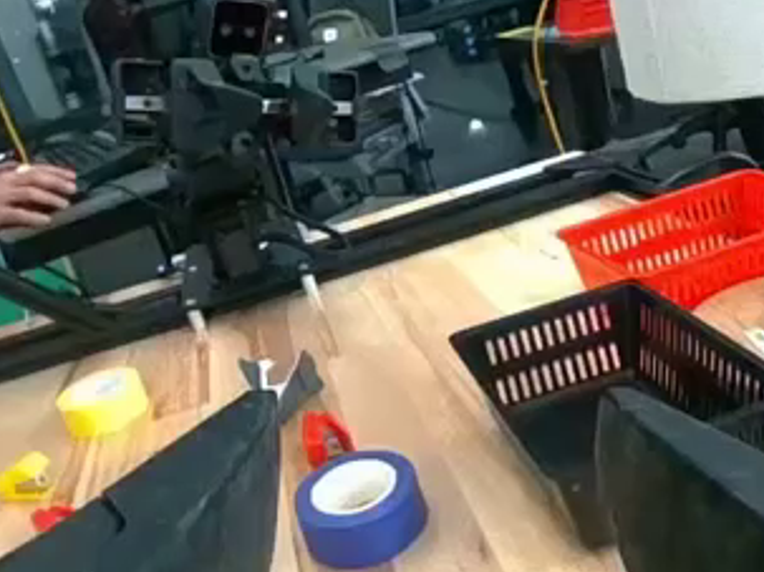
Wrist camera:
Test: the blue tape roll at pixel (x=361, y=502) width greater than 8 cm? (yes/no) no
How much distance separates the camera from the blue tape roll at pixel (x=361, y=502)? 15.4 in
